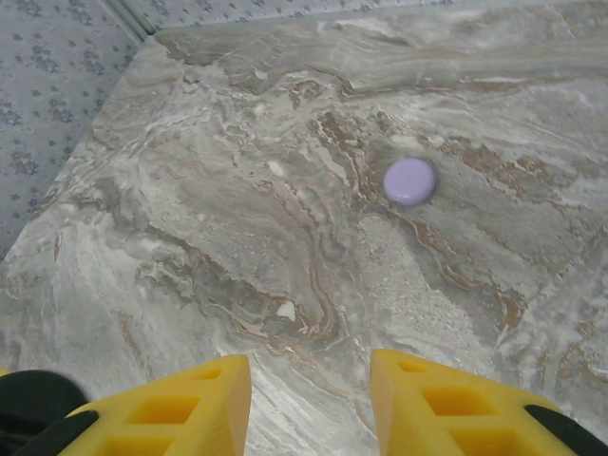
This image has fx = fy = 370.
<question>How much farther than the spot at pixel (263, 415) is the spot at pixel (134, 68) from the camera? Roughly is fine. Answer in a sentence.</question>
<answer>Subtracting the depth of the spot at pixel (263, 415) from that of the spot at pixel (134, 68) gives 365 mm.</answer>
<question>How much farther than the spot at pixel (520, 194) is the spot at pixel (381, 72) from the camera? Roughly is fine. Answer in a sentence.</question>
<answer>Subtracting the depth of the spot at pixel (520, 194) from that of the spot at pixel (381, 72) gives 125 mm.</answer>
<question>How much farther than the lilac disc at pixel (408, 180) is the spot at pixel (317, 85) from the camera? Roughly is fine. Answer in a sentence.</question>
<answer>Subtracting the depth of the lilac disc at pixel (408, 180) from that of the spot at pixel (317, 85) gives 129 mm.</answer>
<question>From the viewpoint of this shot, is the spot at pixel (311, 322) under 690 mm away? Reply YES or NO.</question>
<answer>YES</answer>
<question>How far is it from the spot at pixel (134, 68) over to the spot at pixel (520, 194)? Roughly is fine. Answer in a sentence.</question>
<answer>The spot at pixel (134, 68) and the spot at pixel (520, 194) sit about 694 mm from each other.</answer>
<question>What's the distance from my viewpoint to the spot at pixel (358, 279)? Roughly is fine. Answer in a sentence.</question>
<answer>The distance from the camera to the spot at pixel (358, 279) comes out to 357 mm.</answer>
